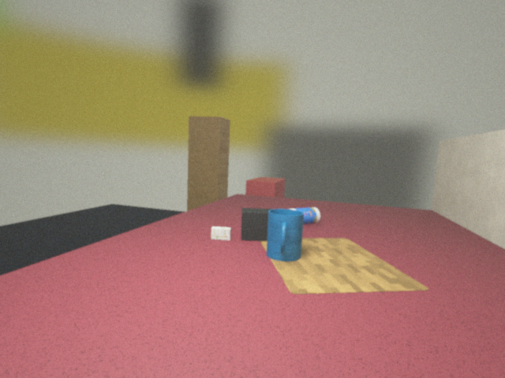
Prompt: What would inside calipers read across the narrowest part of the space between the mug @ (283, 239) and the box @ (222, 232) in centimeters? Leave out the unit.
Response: 13.0

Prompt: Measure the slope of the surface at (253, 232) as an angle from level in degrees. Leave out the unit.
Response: 90

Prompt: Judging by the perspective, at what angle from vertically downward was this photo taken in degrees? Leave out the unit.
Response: 83

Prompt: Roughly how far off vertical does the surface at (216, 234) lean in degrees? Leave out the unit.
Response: 0

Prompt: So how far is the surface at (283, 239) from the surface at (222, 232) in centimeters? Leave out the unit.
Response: 23.7

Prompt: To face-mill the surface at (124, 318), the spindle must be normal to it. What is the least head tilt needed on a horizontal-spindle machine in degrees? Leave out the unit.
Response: 90

